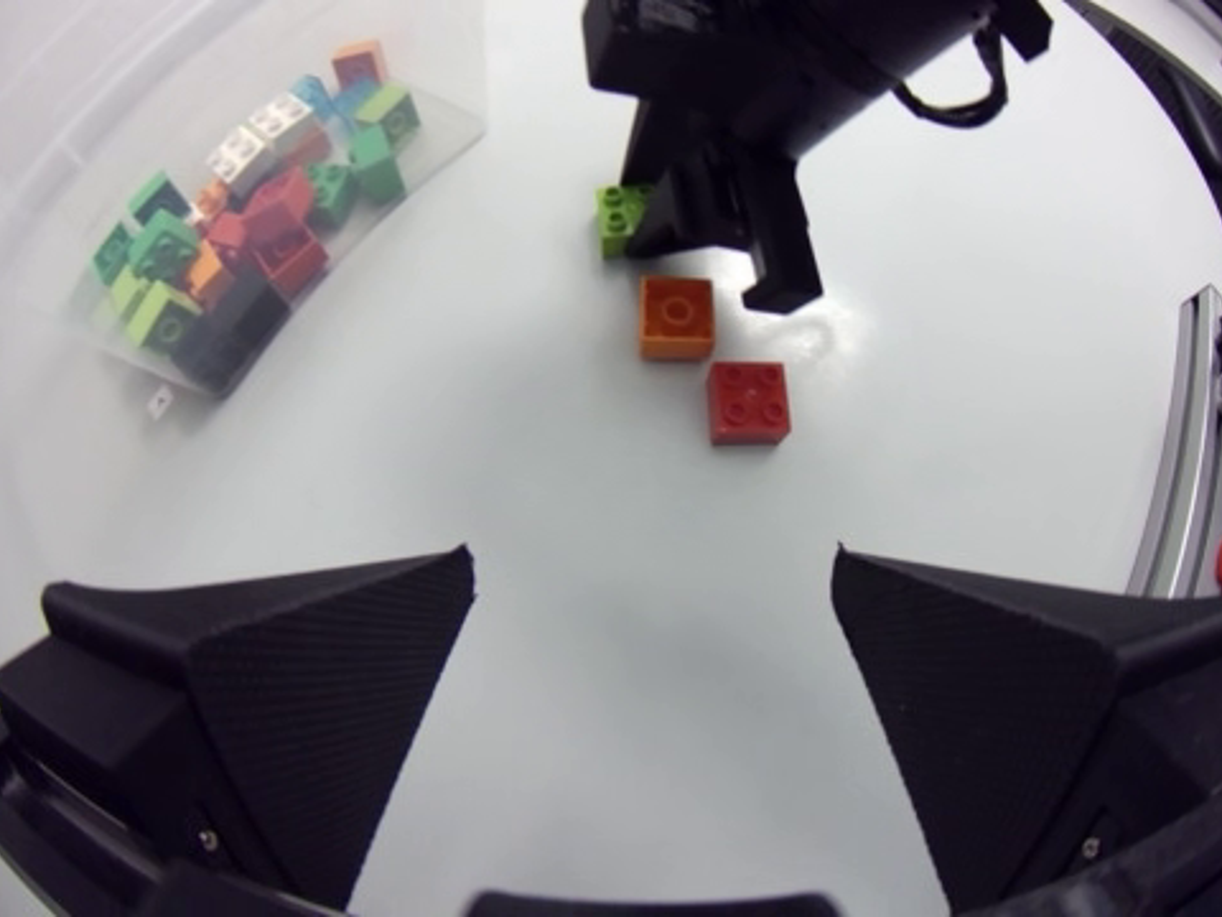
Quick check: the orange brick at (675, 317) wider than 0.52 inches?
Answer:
yes
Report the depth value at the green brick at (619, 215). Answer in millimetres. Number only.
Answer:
266
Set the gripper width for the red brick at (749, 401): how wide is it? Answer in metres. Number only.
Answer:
0.034
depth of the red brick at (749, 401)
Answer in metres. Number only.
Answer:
0.239
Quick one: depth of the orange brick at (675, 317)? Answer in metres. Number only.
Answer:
0.257
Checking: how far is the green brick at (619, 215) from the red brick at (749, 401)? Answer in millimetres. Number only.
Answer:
110
